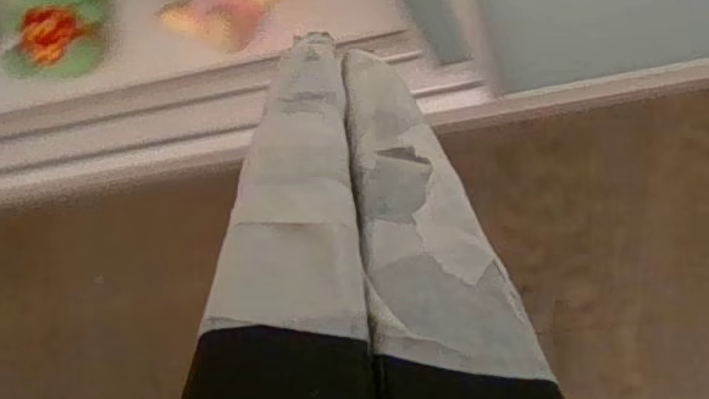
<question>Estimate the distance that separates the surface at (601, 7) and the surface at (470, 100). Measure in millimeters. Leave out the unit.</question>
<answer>281</answer>
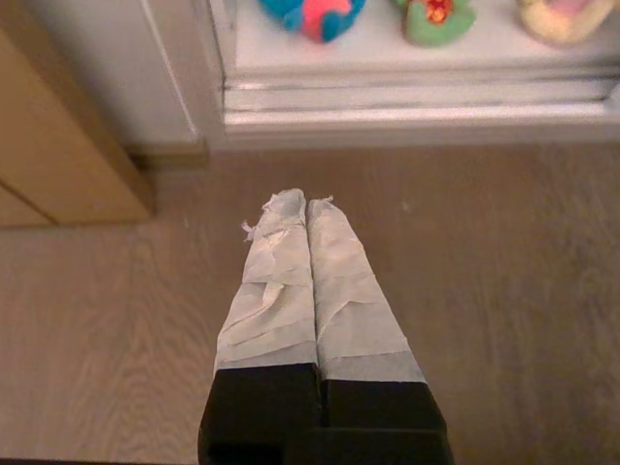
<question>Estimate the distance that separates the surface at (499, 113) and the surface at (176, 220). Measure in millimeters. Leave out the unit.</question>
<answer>554</answer>
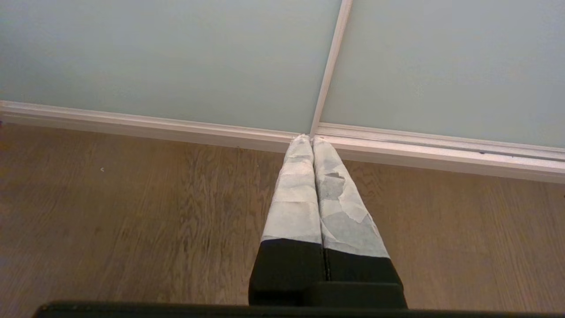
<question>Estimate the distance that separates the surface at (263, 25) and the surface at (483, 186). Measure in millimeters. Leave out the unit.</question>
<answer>786</answer>
